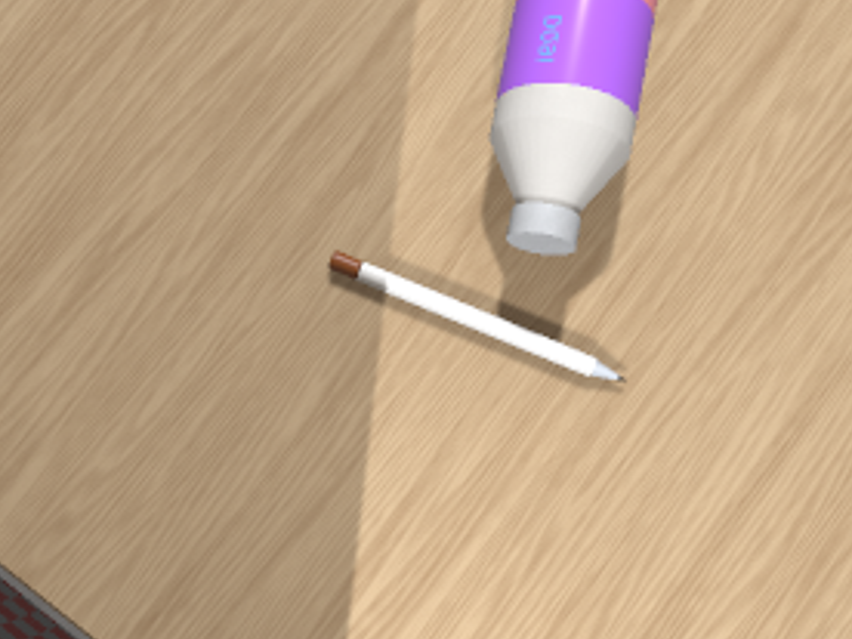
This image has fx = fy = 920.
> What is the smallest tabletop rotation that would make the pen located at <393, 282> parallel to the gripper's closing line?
27 degrees.
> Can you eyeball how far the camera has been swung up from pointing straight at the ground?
11 degrees.
